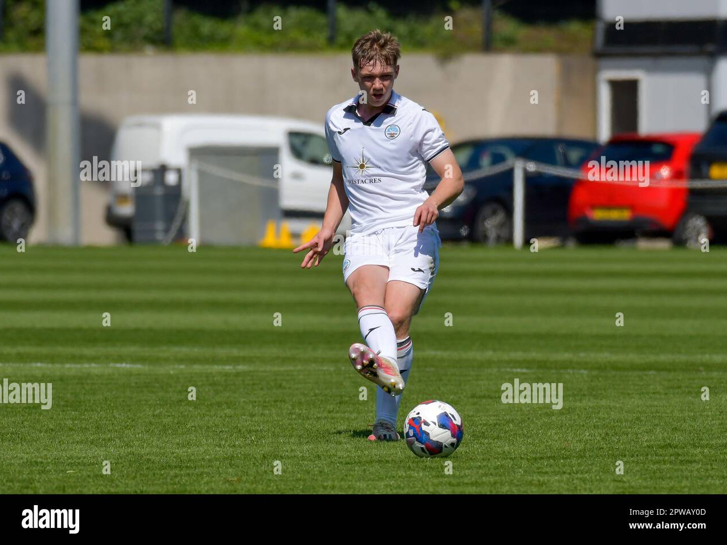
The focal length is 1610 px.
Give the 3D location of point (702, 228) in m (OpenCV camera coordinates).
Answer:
(5.09, -0.65, 24.11)

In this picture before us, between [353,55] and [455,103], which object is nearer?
[353,55]

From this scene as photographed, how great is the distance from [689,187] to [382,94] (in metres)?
16.3

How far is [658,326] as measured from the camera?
14679 millimetres

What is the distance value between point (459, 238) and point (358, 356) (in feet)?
58.5

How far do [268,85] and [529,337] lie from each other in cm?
2116

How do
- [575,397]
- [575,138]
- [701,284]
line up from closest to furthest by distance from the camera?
1. [575,397]
2. [701,284]
3. [575,138]

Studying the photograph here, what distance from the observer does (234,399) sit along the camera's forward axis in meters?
9.98

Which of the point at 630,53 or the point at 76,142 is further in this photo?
the point at 630,53

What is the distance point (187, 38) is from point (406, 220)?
2884 cm

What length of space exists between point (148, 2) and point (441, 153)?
29453 millimetres

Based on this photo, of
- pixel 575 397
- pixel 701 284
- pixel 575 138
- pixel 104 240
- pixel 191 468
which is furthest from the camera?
pixel 104 240

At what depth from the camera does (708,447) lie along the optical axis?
791 cm

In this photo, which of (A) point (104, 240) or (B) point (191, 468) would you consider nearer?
(B) point (191, 468)

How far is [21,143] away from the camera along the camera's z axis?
112 ft

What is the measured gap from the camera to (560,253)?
934 inches

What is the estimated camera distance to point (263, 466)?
738 centimetres

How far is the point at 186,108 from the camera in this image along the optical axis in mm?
33969

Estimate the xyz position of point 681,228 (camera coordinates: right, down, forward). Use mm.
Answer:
(4756, -652, 23999)

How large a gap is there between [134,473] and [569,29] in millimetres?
30014

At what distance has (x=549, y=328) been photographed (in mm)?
14687

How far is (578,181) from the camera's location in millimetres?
24703

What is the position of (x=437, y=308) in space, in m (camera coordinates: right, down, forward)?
(0.77, 0.37, 16.84)
